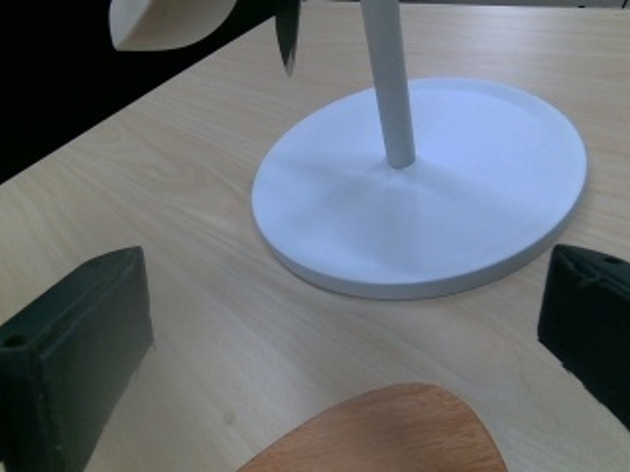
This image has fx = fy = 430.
the spatula blade seen at (380, 435) depth value - 16.9 cm
the surface at (402, 280) distance to camera - 21.5 cm
less depth (the surface at (323, 134) vs the surface at (430, 319)) - The surface at (430, 319)
